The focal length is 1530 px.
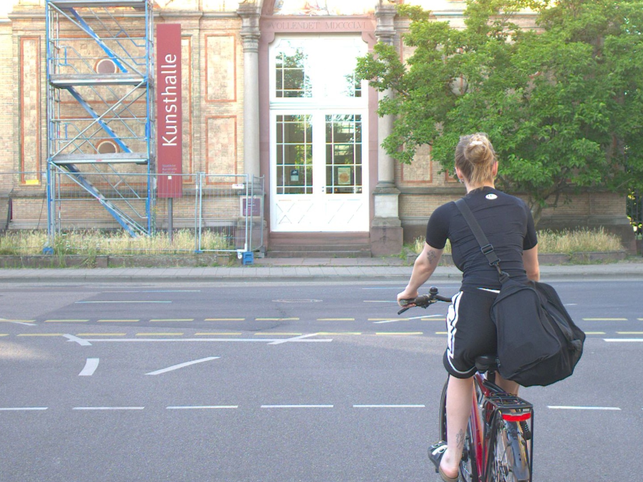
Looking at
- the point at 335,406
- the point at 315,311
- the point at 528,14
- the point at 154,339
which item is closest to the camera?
the point at 335,406

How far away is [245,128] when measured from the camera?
40865 millimetres

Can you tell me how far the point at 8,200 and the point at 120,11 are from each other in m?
5.95

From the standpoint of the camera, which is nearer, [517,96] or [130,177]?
[517,96]

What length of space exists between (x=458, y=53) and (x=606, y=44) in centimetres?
487

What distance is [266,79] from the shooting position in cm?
4032

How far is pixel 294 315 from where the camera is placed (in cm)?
2076

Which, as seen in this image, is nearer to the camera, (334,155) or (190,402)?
(190,402)

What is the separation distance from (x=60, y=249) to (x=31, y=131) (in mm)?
5482

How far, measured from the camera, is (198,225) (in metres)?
40.7

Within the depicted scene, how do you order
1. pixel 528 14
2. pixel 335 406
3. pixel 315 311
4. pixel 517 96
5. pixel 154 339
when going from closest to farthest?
1. pixel 335 406
2. pixel 154 339
3. pixel 315 311
4. pixel 517 96
5. pixel 528 14

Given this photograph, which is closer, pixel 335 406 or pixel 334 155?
pixel 335 406

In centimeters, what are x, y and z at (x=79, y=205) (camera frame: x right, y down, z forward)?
(-645, -93, 4092)

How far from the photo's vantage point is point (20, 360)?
15.4 m

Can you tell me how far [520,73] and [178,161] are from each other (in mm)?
8559

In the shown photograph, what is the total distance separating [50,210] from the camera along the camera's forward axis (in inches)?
1609

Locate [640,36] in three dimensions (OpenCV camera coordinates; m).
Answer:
(7.60, -4.84, 36.47)

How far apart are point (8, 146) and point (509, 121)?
14362 millimetres

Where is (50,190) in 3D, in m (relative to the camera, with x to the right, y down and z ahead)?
(-7.20, -1.33, 40.87)

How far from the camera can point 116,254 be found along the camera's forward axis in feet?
120

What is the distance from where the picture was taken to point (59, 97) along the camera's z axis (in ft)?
134

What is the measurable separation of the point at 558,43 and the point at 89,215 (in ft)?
43.4

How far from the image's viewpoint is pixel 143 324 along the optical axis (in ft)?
64.4
